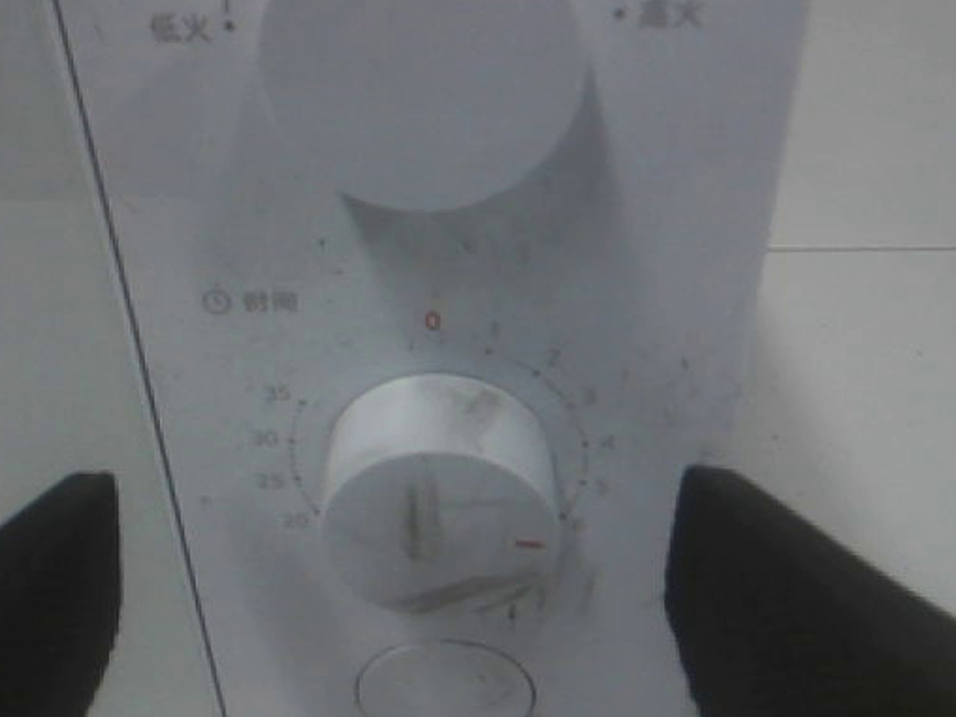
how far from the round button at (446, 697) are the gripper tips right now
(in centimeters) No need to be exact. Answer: 9 cm from the fingertips.
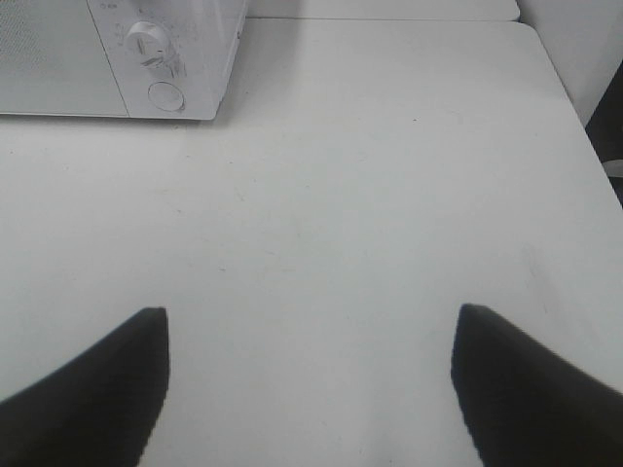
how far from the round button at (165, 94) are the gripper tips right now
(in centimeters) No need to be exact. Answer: 43 cm from the fingertips.
